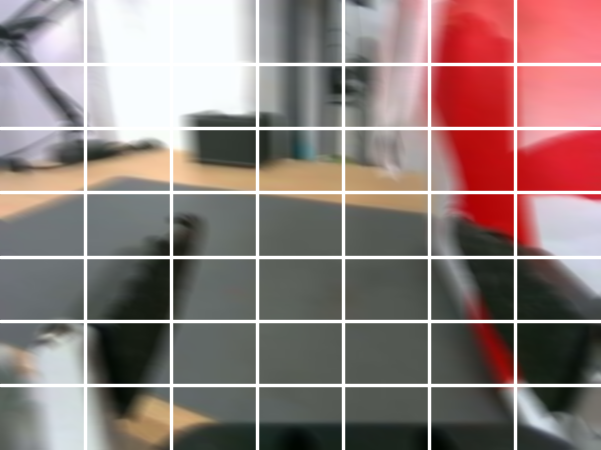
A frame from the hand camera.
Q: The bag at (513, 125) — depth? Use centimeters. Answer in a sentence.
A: The distance between the camera and the bag at (513, 125) comes out to 19.3 centimeters.
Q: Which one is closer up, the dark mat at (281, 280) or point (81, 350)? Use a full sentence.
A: When the dark mat at (281, 280) and point (81, 350) are compared by distance to the camera, the closer is point (81, 350).
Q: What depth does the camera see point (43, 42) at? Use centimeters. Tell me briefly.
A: Point (43, 42) appears at a camera distance of 97.1 centimeters.
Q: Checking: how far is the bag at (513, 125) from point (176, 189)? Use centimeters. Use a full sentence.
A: The vector from the bag at (513, 125) to point (176, 189) has a length of 59.5 centimeters.
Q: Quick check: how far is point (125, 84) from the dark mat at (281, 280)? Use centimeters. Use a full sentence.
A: Measured in 3D, the distance from point (125, 84) to the dark mat at (281, 280) is 90.8 centimeters.
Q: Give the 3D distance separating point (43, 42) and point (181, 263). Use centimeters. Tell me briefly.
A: The distance from point (43, 42) to point (181, 263) is 125.4 centimeters.
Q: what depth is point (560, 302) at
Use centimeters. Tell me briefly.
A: The camera is separated from point (560, 302) by 7.8 centimeters.
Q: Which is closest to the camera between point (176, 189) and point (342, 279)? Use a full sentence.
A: The nearer to the camera, of point (176, 189) and point (342, 279), is point (342, 279).
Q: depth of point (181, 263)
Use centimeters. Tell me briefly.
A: Point (181, 263) is at a depth of 10.9 centimeters.
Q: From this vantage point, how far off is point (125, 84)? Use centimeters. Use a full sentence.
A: From the viewpoint of this photo, point (125, 84) is 97.4 centimeters away.
